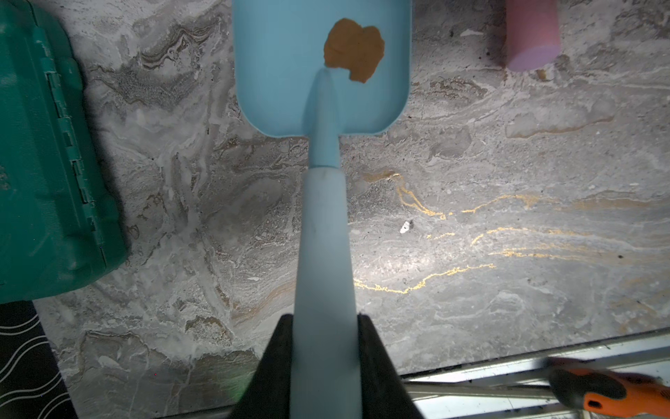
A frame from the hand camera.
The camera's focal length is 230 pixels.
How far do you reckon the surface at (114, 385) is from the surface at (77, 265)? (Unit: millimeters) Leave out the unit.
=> 166
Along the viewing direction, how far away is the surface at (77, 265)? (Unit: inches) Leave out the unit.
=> 7.9
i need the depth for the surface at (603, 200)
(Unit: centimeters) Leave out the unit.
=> 17.3
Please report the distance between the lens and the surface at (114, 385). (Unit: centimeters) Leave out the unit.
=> 27.0
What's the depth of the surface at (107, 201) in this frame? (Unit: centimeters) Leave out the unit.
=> 22.7
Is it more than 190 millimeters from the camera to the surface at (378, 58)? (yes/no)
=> no
